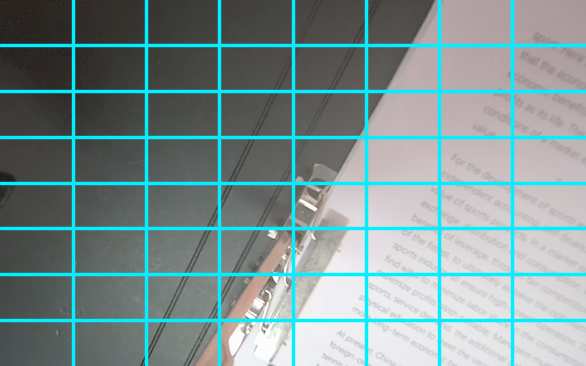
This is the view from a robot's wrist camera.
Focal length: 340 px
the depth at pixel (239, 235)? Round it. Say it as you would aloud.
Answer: Fifteen centimetres.
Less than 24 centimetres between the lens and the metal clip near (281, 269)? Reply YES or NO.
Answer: YES.
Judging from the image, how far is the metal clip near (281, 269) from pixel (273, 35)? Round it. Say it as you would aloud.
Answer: Nine centimetres.
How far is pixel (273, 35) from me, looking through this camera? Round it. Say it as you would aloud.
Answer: Fourteen centimetres.
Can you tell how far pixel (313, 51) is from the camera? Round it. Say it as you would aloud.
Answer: Fourteen centimetres.
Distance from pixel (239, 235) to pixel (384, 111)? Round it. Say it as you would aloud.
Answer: Eight centimetres.
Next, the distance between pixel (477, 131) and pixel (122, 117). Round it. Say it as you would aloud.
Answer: Fourteen centimetres.
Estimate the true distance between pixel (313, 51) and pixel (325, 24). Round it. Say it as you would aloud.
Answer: One centimetre.
